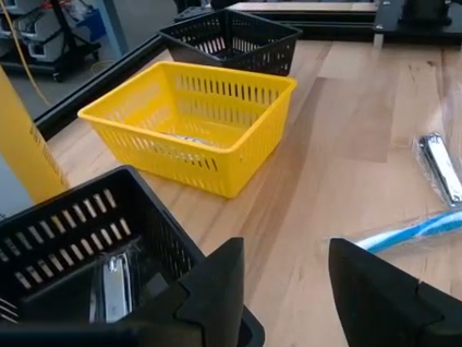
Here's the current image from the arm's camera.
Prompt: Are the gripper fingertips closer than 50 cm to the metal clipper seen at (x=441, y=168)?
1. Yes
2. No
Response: 1

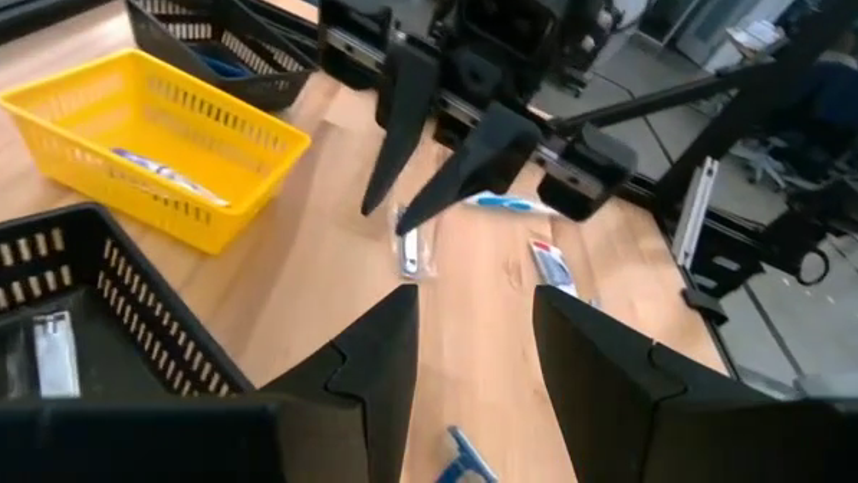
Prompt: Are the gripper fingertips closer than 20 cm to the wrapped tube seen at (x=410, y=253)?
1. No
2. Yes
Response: 1

